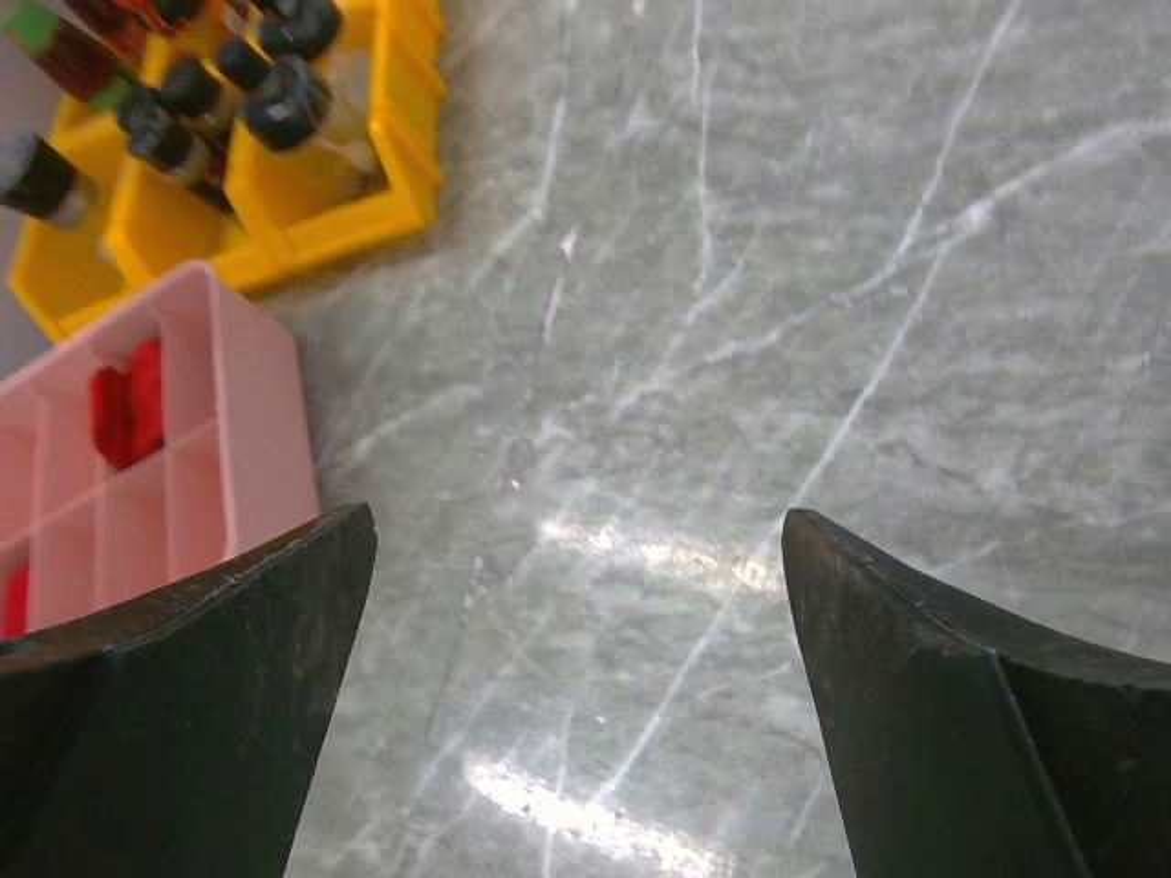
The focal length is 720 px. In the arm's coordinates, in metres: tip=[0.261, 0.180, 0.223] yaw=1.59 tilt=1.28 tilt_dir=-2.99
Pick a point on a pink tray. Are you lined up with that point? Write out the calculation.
Pink tray: at (103, 535)
Going straight down, the gripper lands at: (780, 635)
Offset right in the picture ≈ -0.391 m
Offset up in the picture ≈ 0.066 m
Picture right, in the arm's axes = (cos(yaw), sin(yaw)) = (cos(1.59), sin(1.59)) = (-0.019, 1.000)
Picture up, in the arm's axes = (-sin(yaw), cos(yaw)) = (-1.000, -0.019)
Move = offset right × picture right + offset up × picture up = -0.391 × (-0.019, 1.000) + 0.066 × (-1.000, -0.019) = (-0.059, -0.392) m
Target = tip + move = (0.261, 0.180) + (-0.059, -0.392) = (0.202, -0.212) m
Distance to move = √((-0.059)² + (-0.392)²) = 0.396 m
Lined up (within 0.02 m)? 0.396 ≥ 0.02, so no
